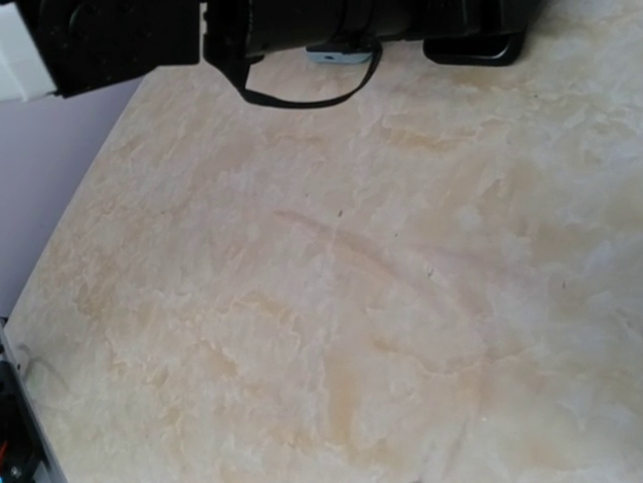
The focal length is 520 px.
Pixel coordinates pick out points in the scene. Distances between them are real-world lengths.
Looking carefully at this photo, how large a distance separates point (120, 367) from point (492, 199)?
0.337 metres

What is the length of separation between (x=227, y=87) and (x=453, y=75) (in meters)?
0.265

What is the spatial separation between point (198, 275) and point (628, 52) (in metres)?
0.341

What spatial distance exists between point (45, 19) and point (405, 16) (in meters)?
0.175

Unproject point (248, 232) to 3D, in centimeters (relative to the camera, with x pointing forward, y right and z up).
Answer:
(39.9, -5.6, 0.7)

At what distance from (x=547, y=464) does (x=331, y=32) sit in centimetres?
22.1

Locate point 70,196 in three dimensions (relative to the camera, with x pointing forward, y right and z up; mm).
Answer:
(706, -359, 65)

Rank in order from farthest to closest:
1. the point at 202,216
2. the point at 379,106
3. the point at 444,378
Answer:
the point at 202,216
the point at 379,106
the point at 444,378

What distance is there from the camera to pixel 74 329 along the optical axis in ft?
1.698

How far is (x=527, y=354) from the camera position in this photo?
0.766 feet

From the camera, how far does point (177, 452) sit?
348 mm

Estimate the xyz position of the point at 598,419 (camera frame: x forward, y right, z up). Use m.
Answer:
(0.202, 0.118, -0.076)

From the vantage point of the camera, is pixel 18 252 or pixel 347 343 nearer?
pixel 347 343

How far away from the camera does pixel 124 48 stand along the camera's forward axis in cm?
20.7

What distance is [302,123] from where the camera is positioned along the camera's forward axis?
41.5 cm

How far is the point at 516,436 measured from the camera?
0.220 m

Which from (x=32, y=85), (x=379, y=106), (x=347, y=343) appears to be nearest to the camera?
(x=32, y=85)

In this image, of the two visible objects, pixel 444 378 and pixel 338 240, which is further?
pixel 338 240

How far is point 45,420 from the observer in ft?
1.588

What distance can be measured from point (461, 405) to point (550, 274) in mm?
77

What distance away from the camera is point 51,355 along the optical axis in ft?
1.735

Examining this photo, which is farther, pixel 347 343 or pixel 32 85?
pixel 347 343

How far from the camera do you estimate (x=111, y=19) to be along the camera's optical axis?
0.197 m
